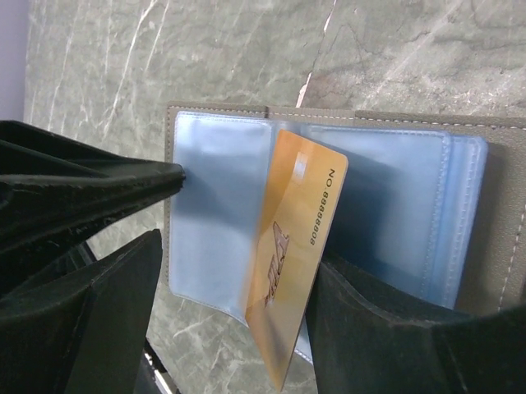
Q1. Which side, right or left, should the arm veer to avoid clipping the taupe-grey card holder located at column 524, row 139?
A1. left

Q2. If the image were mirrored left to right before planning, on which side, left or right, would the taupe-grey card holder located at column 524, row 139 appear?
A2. left

